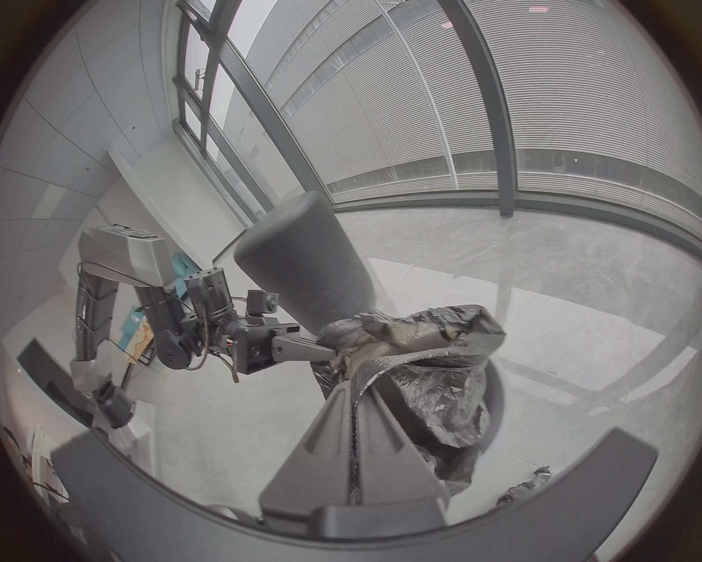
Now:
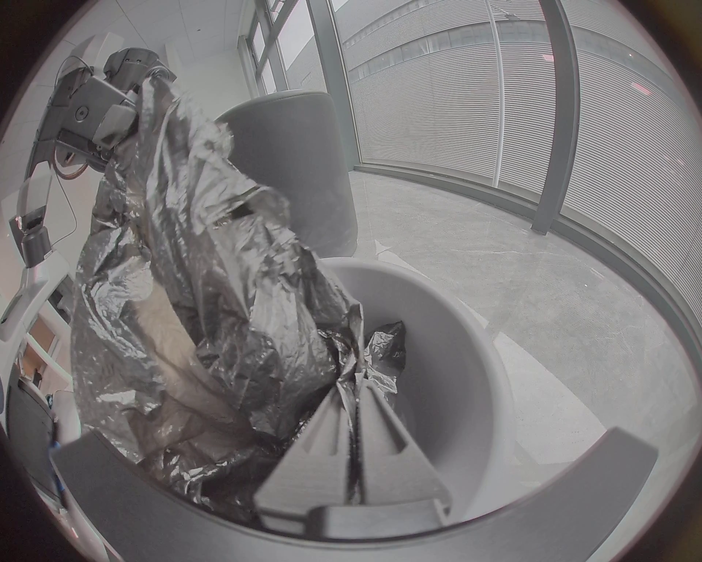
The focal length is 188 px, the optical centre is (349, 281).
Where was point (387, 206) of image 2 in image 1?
[379, 243]
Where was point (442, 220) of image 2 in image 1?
[429, 241]
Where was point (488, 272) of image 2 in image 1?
[480, 274]
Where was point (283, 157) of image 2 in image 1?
[312, 262]
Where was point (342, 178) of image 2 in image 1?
[352, 252]
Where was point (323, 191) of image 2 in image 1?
[345, 270]
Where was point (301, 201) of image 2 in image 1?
[335, 285]
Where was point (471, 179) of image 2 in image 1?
[434, 189]
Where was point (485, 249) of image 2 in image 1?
[471, 254]
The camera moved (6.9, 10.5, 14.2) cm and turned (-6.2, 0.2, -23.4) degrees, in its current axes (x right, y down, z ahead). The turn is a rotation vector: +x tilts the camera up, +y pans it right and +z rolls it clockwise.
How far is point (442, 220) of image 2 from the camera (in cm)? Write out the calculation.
In image 1: (429, 241)
Lens distortion: too large to triangulate
Estimated depth ≈ 57.3 cm
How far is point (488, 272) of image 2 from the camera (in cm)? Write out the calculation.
In image 1: (480, 274)
Lens distortion: too large to triangulate
Estimated depth ≈ 37.1 cm
